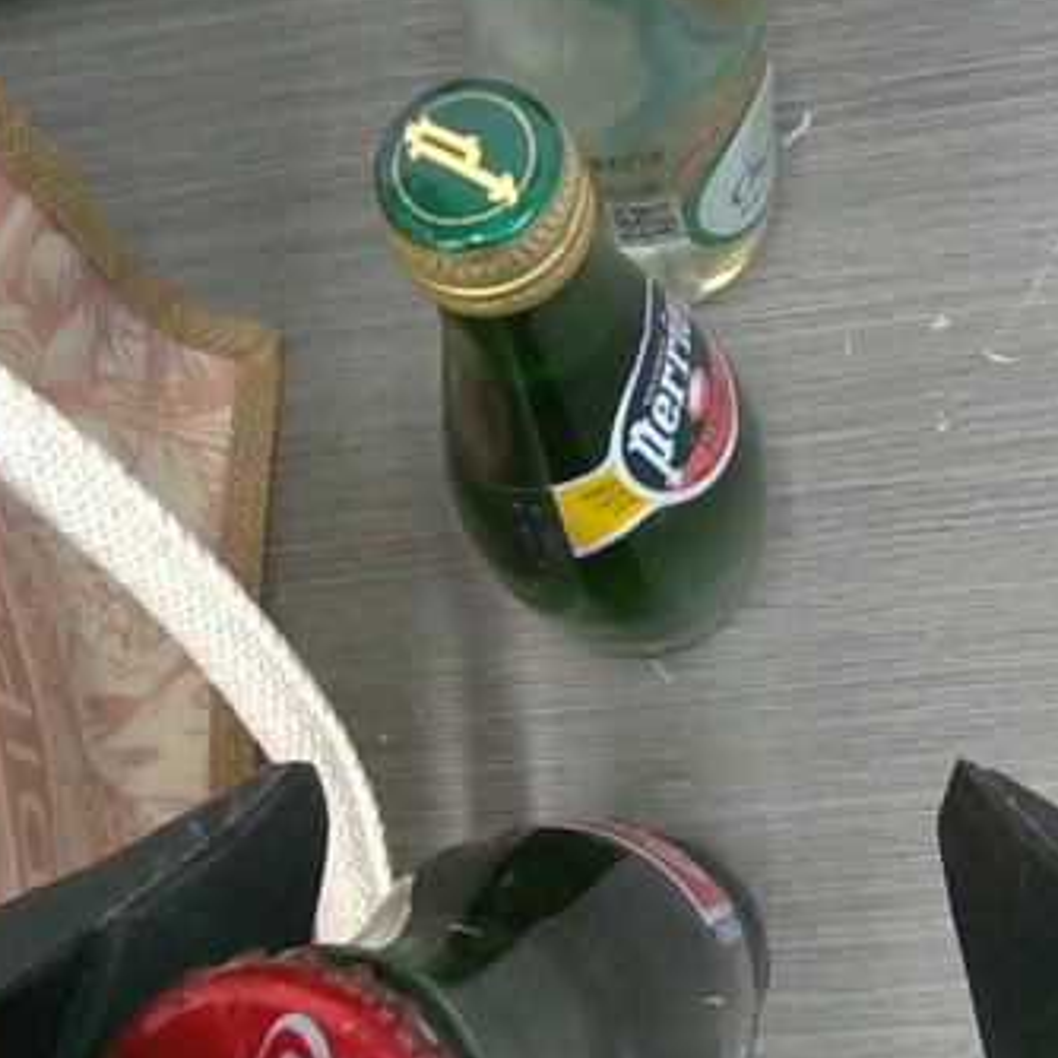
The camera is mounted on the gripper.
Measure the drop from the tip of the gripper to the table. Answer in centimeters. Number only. 18
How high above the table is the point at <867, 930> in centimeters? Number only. 0
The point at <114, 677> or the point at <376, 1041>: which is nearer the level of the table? point at <114, 677>
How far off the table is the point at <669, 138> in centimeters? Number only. 9
